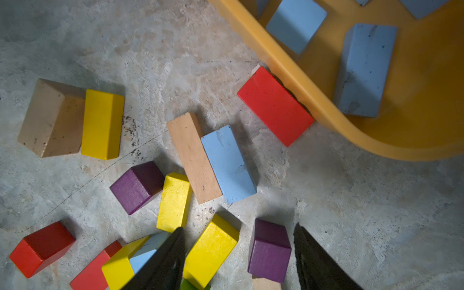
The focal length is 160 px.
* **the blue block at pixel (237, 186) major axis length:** 59 millimetres
